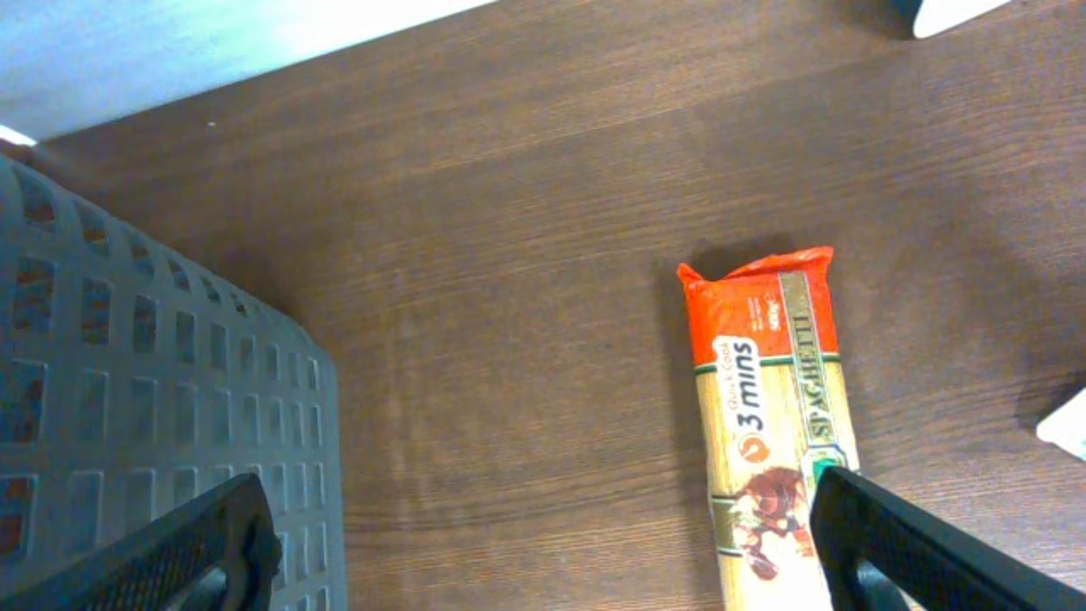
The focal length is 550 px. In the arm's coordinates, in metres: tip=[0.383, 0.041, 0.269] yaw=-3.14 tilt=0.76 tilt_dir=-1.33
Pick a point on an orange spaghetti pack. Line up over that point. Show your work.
Orange spaghetti pack: pixel (764, 333)
Spot straight below the gripper: (635, 473)
Gap right in the picture ≈ 0.080 m
Gap up in the picture ≈ 0.081 m
Picture right, in the arm's axes = (cos(yaw), sin(yaw)) = (cos(-3.14), sin(-3.14)) = (-1.000, -0.002)
Picture up, in the arm's axes = (-sin(yaw), cos(yaw)) = (0.002, -1.000)
Move = gap right * picture right + gap up * picture up = 0.080 * (-1.000, -0.002) + 0.081 * (0.002, -1.000) = (-0.080, -0.081) m
Goal = tip + move = (0.383, 0.041) + (-0.080, -0.081) = (0.303, -0.040) m
Distance to move = sqrt((-0.080)^2 + (-0.081)^2) = 0.114 m
Already lined up (within 0.02 m)? 0.114 >= 0.02, so no
